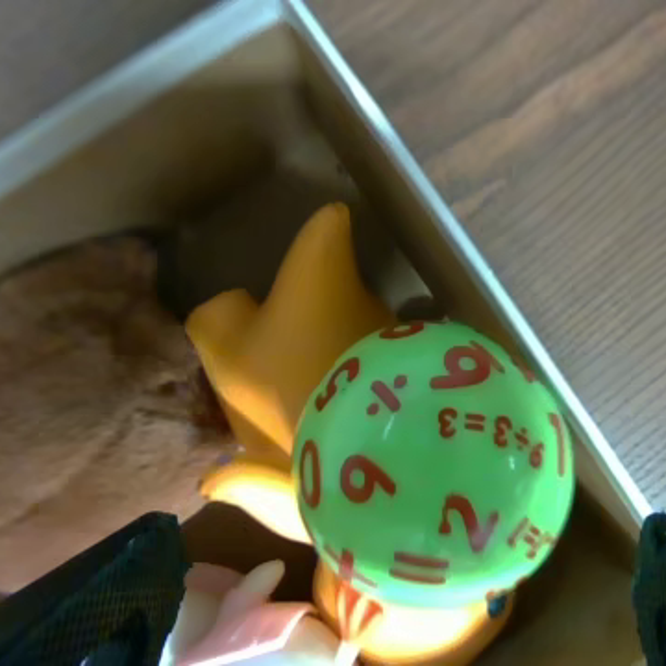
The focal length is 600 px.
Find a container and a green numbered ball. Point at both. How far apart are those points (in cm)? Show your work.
Container: pixel (239, 104), depth ≈ 16.6 cm
Green numbered ball: pixel (433, 463), depth ≈ 11.4 cm
Difference in the image plane ≈ 10.2 cm
Depth difference = 16.6 - 11.4 = 5.2 cm
Total distance = √(difference in the image plane² + depth difference²) = √(10.2² + 5.2²) = 11.4 cm
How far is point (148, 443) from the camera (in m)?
0.16
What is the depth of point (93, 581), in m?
0.07
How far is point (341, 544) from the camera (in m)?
0.12
